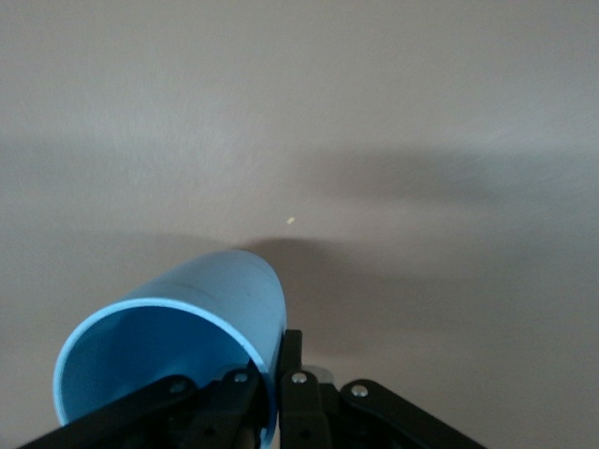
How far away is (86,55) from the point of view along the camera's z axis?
0.740ft

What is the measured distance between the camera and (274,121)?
0.228 metres

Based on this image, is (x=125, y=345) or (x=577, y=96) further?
(x=577, y=96)

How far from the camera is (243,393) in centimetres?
11.1

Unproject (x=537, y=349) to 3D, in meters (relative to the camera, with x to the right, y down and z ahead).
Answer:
(0.161, 0.083, 0.246)

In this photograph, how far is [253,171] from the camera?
0.767 feet

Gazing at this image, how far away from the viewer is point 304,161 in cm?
23.1

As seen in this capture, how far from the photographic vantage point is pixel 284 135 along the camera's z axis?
0.229 metres

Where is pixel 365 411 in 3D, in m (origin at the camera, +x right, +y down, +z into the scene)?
(0.018, 0.052, 0.103)

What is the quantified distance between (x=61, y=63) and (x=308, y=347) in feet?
0.808

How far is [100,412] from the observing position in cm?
10.1

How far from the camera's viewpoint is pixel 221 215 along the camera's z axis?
0.240 meters

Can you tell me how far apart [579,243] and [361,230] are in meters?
0.141

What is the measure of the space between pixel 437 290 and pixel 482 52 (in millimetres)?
150

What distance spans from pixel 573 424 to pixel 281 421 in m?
0.270

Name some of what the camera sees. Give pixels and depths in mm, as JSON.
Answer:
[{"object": "cup", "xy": [179, 347], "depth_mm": 183}]

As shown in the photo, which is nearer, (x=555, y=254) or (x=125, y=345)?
(x=125, y=345)
